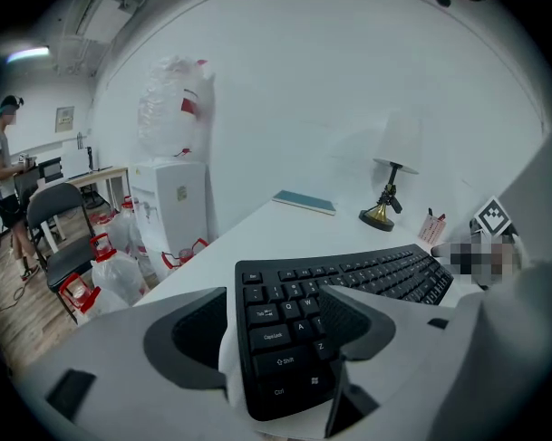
In the real scene, the spot at 323,282 and the spot at 217,167 are separated by 27.6 in, point to point.
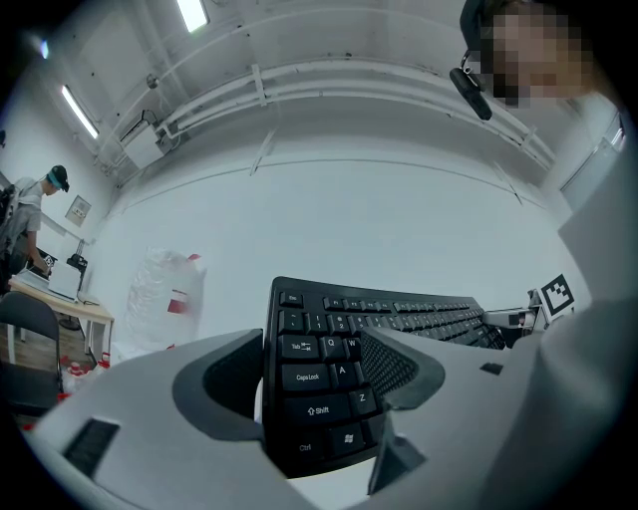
In the real scene, the spot at 342,245 and the spot at 344,210 are separated by 8.3 in, point to point.
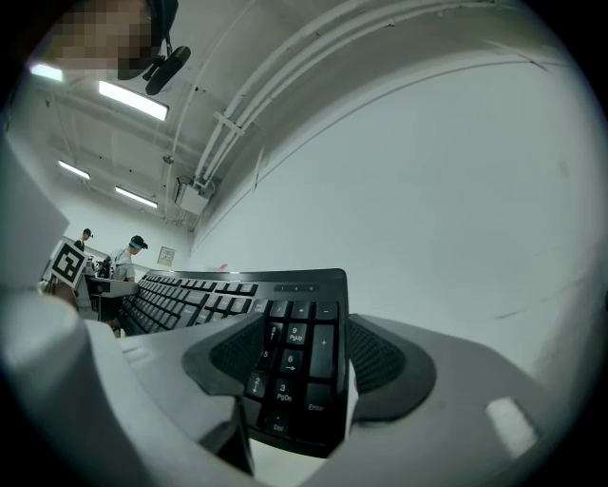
In the real scene, the spot at 189,175 and the spot at 407,177 are separated by 140.8 in, point to point.
